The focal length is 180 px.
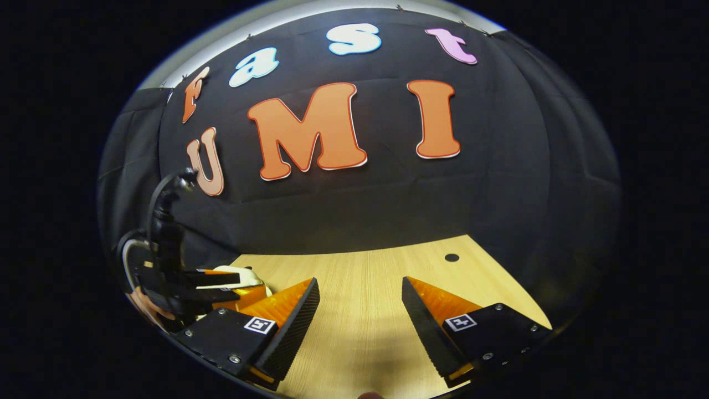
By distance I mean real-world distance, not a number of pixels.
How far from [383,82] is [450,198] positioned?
0.49 m

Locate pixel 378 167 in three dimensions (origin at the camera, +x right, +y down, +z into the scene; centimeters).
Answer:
(6.8, -12.7, 52.4)

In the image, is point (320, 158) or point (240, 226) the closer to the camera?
point (320, 158)

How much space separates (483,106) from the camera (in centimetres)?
41.8

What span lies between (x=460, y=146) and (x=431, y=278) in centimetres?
48.7

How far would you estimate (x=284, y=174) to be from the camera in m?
0.54

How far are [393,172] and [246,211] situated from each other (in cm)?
56.9

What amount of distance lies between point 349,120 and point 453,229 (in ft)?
1.91

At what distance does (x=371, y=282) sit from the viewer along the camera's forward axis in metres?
0.50

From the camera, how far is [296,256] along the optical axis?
2.324 feet

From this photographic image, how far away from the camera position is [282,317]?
8.0 centimetres

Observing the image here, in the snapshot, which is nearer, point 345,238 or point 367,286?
point 367,286

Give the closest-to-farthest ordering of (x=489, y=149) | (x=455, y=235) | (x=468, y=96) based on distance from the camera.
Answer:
(x=468, y=96) < (x=489, y=149) < (x=455, y=235)

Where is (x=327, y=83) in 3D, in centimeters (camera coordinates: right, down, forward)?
(-8.6, -41.7, 41.8)

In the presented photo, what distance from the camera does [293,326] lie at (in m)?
0.08

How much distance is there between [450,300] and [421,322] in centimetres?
2.7

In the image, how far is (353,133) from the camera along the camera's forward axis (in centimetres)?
47.9

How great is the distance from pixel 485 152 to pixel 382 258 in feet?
1.92

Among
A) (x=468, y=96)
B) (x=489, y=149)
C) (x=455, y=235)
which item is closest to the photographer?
(x=468, y=96)

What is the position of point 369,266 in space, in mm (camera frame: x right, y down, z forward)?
(48, 246, 586)

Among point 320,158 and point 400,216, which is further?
point 400,216

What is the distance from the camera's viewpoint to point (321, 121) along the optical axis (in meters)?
0.47

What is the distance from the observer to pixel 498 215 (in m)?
0.58
